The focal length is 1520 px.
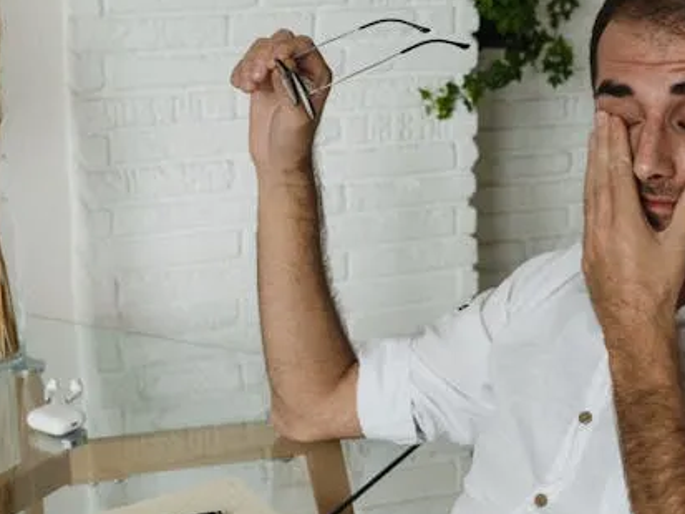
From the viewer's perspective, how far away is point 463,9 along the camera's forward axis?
278cm

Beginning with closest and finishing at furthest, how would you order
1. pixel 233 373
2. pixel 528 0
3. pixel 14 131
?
pixel 233 373 → pixel 14 131 → pixel 528 0

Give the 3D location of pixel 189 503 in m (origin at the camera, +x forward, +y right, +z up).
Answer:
(1.55, -0.16, -0.25)

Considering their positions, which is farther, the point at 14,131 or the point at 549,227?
the point at 549,227

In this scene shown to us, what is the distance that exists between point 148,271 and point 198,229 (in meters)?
0.11

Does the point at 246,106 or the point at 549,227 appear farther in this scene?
the point at 549,227

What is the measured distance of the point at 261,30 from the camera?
103 inches

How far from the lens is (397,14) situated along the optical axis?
272 centimetres

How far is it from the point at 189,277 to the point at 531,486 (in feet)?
4.13

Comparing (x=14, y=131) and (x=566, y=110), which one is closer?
(x=14, y=131)

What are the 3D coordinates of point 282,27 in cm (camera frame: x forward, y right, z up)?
(264, -10, 40)

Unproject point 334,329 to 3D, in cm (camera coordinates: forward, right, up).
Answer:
(178, -1, -8)

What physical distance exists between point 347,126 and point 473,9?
0.32 meters

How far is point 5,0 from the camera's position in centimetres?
240

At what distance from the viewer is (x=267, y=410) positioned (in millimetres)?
1856

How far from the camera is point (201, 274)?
266cm

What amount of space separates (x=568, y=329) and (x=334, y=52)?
1.21 m

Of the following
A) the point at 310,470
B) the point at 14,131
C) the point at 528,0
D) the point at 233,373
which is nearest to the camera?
the point at 310,470

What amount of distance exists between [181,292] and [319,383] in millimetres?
941

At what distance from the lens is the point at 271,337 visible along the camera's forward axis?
1786 mm

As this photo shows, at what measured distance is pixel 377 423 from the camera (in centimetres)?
173

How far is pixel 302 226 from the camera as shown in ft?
5.97

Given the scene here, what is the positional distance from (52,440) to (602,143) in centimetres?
74
